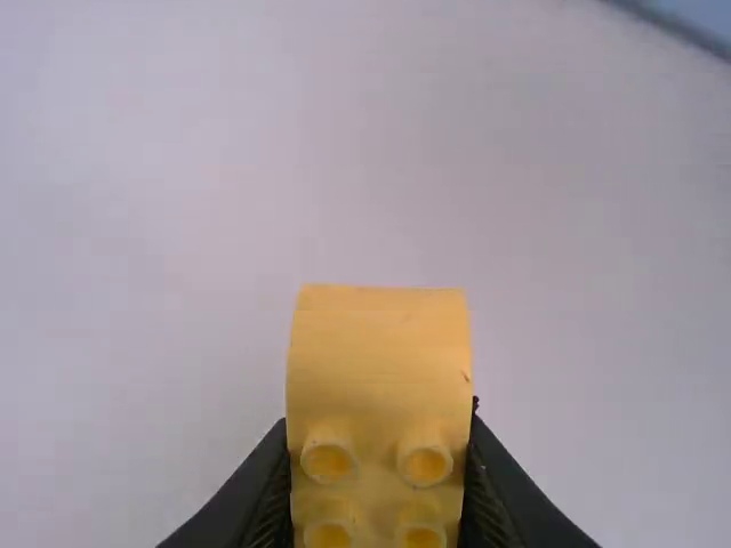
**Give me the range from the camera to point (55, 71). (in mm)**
About 264 mm from the camera.

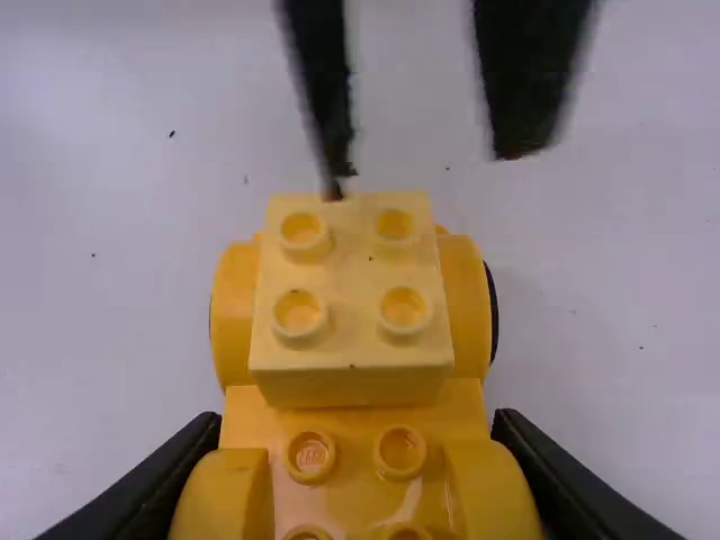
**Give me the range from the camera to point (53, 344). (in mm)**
About 118 mm from the camera.

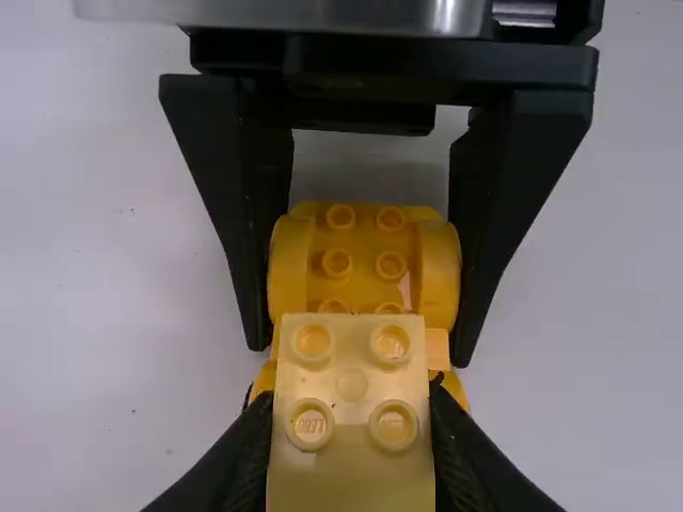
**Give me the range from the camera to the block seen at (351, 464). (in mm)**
About 80 mm from the camera.

